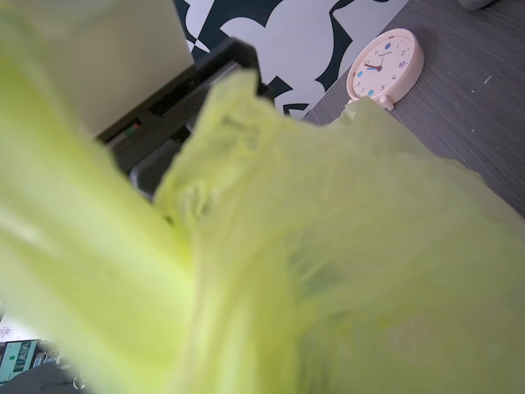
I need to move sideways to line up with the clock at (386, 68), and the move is 7.8 in right.
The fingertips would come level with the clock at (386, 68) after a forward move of 15.0 in.
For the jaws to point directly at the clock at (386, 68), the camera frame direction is up.
